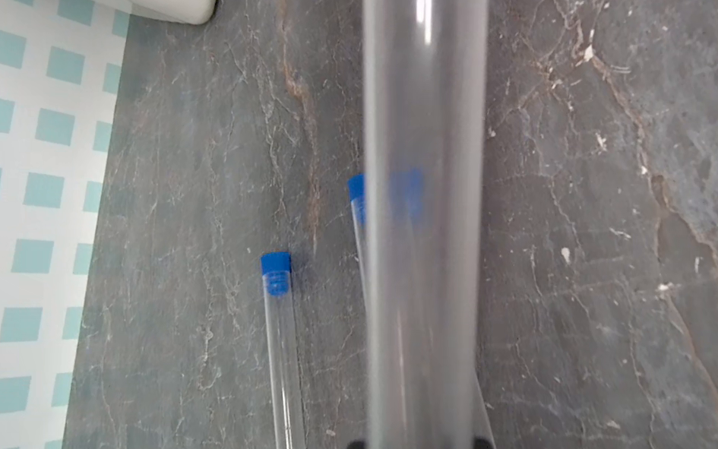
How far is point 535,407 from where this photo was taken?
18.5 centimetres

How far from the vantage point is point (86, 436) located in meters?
0.48

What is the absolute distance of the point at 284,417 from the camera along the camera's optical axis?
0.955ft

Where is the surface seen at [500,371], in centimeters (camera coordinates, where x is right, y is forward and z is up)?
(5.6, 19.7, -5.3)

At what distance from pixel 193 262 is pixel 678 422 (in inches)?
12.58

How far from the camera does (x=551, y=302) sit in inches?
7.23

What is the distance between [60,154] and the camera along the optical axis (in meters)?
0.55

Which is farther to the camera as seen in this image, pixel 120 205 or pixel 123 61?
pixel 123 61

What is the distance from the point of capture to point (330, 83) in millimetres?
292

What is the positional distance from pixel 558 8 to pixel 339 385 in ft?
0.63

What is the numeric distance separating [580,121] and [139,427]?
382 mm

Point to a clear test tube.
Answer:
(425,136)

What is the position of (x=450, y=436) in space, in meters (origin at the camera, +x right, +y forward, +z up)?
(0.012, 0.065, -0.024)

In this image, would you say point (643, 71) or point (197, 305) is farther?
point (197, 305)

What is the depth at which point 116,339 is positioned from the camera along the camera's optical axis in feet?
1.52

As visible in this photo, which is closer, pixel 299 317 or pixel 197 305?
pixel 299 317

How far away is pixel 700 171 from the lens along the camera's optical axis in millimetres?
150

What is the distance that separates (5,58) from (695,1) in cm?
58.3
